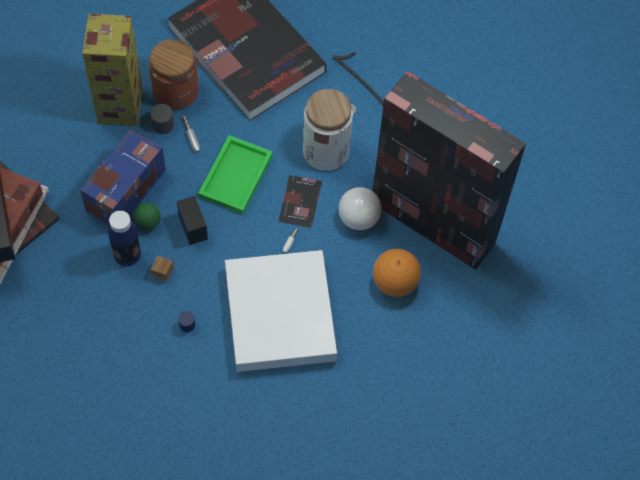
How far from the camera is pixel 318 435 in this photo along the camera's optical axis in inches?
81.38

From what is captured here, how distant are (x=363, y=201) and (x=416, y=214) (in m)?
0.085

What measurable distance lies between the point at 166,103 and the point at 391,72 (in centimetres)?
37.9

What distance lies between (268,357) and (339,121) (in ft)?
1.231

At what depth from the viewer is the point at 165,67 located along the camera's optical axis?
2.227 m

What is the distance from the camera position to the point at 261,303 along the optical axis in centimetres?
212.5

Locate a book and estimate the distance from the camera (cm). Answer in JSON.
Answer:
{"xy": [248, 51], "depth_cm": 233.4}

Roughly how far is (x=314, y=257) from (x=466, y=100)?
39.9 centimetres

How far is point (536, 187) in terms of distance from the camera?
2.264 metres

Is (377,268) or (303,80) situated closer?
(377,268)

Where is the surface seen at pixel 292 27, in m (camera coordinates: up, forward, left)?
(0.355, 2.358, 0.046)

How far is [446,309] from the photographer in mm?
2164

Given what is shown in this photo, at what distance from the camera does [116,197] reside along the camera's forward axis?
2152 millimetres

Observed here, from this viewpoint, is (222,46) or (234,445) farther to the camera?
(222,46)

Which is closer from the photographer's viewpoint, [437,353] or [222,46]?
[437,353]

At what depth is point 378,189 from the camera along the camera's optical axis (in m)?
2.191

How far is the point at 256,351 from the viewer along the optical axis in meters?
2.090

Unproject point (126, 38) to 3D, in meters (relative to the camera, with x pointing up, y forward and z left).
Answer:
(0.304, 2.128, 0.292)
